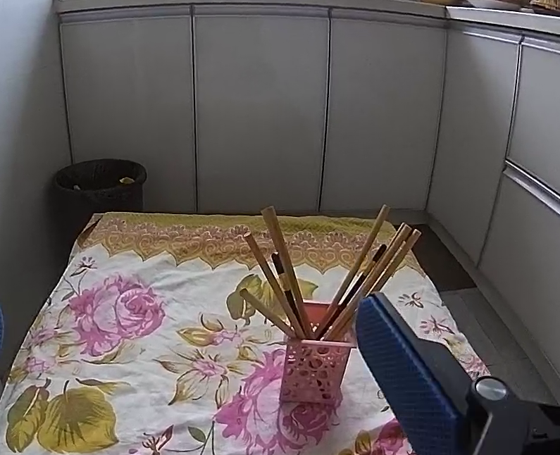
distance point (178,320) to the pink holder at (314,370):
23.0 cm.
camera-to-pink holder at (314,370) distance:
46.8 cm.
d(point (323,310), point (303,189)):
94.5 cm.
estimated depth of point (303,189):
143.0 cm.
